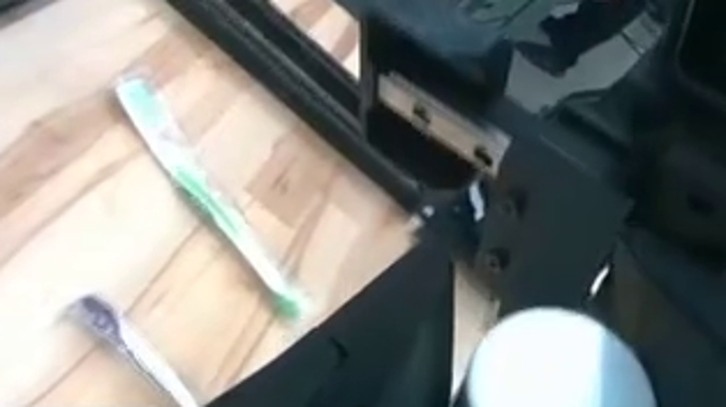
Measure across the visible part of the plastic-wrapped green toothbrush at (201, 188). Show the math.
Real size ≈ 19.6 cm
Opposite edges: (122, 78), (295, 318)
Apparent size = √((295 − 122)² + (318 − 78)²) = 296 px
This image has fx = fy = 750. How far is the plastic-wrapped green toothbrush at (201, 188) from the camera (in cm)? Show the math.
Distance = focal length × real size / apparent size = 750 × 19.6 / 296 = 49.7 cm
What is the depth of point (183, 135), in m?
0.505
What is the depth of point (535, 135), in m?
0.167
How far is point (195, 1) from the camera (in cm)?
58.1
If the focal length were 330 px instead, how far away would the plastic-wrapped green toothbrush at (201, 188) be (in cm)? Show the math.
Distance = focal length × real size / apparent size = 330 × 19.6 / 296 = 21.9 cm
